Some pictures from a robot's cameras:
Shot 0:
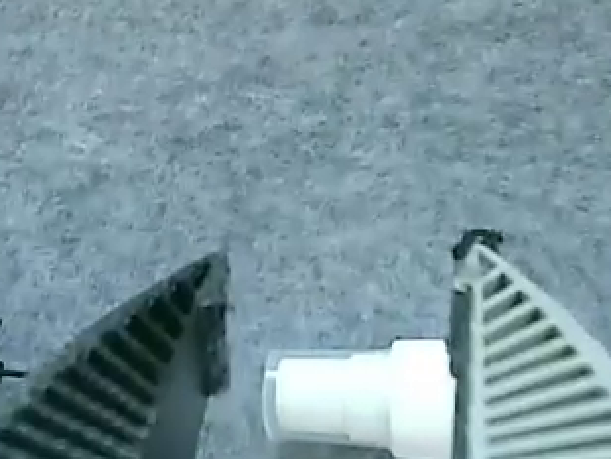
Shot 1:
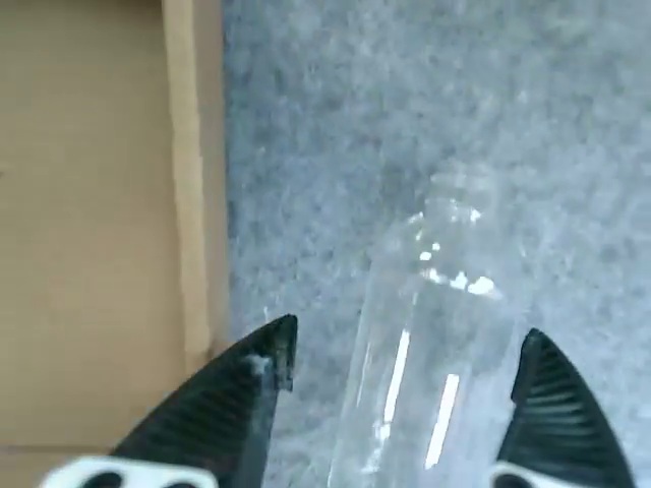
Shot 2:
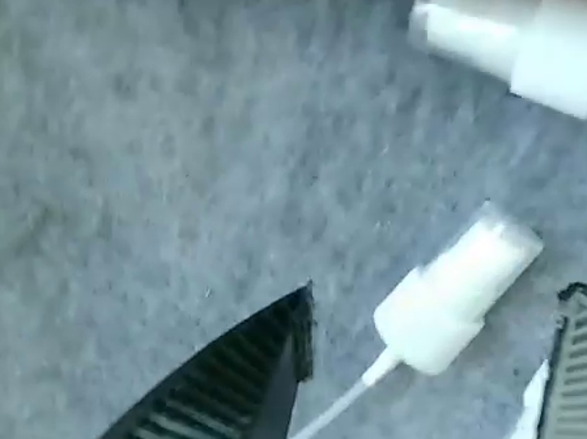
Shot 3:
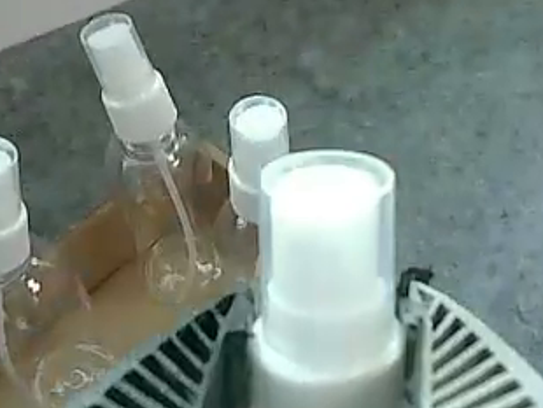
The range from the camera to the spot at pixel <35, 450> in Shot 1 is 155 millimeters.
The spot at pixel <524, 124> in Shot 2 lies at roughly 135 millimeters from the camera.
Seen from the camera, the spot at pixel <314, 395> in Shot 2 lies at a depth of 180 millimeters.
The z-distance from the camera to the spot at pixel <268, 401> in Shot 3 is 122 millimeters.
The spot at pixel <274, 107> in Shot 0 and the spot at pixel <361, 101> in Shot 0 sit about 21 millimeters from each other.
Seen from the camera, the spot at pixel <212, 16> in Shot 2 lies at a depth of 152 millimeters.
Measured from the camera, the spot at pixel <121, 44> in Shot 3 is 258 millimeters away.
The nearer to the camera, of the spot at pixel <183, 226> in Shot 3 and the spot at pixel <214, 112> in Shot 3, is the spot at pixel <183, 226> in Shot 3.
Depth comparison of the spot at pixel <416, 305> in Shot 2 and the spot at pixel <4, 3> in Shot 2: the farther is the spot at pixel <4, 3> in Shot 2.
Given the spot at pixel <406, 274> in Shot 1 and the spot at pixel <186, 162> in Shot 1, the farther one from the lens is the spot at pixel <406, 274> in Shot 1.
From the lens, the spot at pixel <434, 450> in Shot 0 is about 169 millimeters away.
